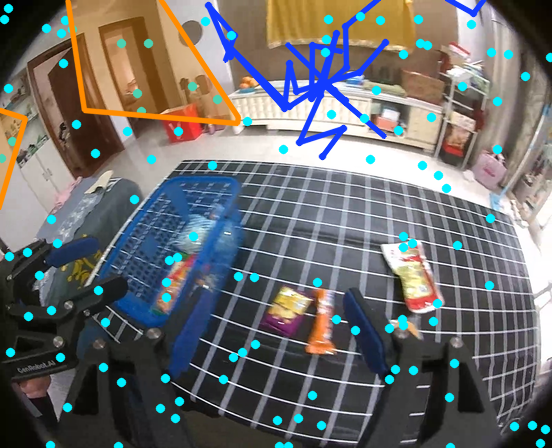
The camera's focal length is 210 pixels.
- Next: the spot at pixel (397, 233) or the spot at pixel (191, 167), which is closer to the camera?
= spot at pixel (397, 233)
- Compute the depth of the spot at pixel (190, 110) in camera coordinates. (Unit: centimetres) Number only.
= 164.7
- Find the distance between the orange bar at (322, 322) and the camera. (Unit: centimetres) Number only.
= 27.1
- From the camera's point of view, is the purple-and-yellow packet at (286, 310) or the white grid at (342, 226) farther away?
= white grid
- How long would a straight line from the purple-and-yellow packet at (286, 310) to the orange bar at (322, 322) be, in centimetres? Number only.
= 6.3
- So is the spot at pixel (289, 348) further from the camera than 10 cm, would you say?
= yes
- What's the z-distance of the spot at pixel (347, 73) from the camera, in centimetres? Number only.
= 120.0
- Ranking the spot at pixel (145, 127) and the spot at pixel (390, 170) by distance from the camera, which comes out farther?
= spot at pixel (145, 127)
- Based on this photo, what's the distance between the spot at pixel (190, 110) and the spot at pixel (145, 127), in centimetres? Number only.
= 188.6
